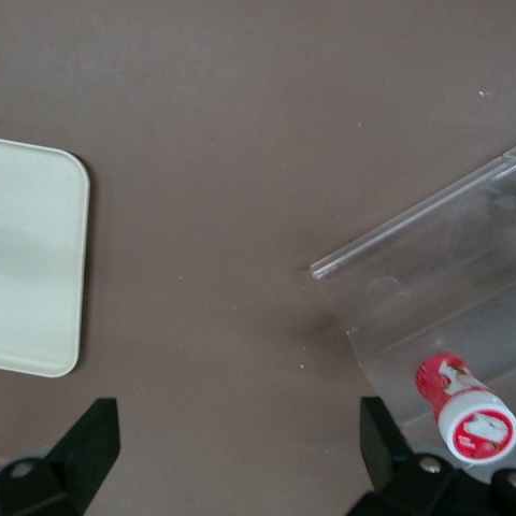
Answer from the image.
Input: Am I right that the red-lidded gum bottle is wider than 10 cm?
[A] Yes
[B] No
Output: B
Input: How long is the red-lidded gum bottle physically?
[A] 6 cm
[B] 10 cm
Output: B
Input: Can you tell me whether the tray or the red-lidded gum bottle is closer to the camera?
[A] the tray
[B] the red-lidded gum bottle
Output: B
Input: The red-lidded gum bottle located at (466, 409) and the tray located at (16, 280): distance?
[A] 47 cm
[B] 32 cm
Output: A
